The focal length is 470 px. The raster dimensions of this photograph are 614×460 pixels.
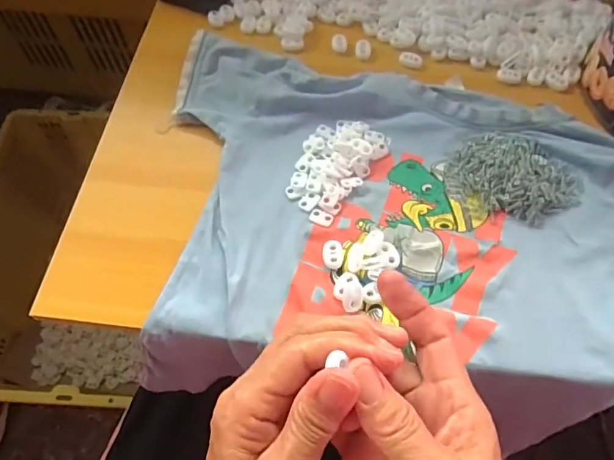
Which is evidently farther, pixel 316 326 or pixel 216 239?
pixel 216 239

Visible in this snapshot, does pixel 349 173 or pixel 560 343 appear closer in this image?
pixel 560 343

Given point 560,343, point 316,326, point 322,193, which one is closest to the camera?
point 316,326

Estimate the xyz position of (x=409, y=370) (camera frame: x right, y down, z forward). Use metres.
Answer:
(0.055, 0.074, 0.247)

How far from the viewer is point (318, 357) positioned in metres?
0.218

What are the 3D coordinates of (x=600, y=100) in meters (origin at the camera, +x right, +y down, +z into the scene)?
(0.262, -0.116, 0.415)

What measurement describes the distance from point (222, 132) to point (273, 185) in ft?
0.232

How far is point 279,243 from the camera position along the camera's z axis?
1.199 ft

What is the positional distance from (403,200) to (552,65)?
0.706 ft

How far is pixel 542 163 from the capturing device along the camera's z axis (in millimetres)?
388

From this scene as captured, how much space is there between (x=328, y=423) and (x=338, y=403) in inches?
0.43

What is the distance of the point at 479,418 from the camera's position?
0.715 feet

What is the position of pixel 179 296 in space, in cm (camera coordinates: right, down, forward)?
(-9.4, 4.9, 34.5)

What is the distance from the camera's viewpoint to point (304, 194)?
384 mm

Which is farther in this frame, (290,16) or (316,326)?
(290,16)

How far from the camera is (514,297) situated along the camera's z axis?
13.58 inches

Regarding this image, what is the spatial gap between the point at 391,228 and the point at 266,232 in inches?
3.93

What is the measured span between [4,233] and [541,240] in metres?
0.775

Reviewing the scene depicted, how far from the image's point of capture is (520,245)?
36.3cm

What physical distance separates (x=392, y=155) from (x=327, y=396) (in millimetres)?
251

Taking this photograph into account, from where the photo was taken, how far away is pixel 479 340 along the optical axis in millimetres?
328

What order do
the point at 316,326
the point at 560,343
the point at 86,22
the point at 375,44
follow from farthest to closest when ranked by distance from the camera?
the point at 86,22 > the point at 375,44 > the point at 560,343 > the point at 316,326

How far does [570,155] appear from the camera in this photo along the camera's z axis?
1.294ft
